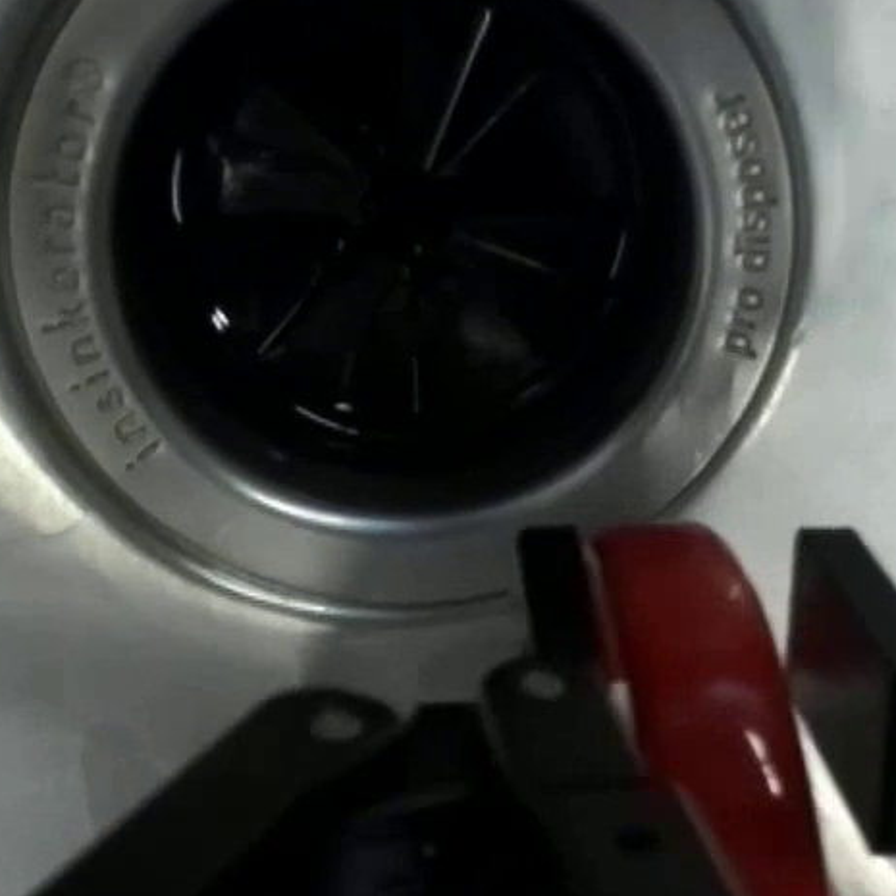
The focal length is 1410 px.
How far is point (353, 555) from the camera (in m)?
0.226
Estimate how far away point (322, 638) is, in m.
0.236
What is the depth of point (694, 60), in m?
0.200
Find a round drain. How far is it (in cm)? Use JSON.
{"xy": [395, 222], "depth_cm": 22.0}
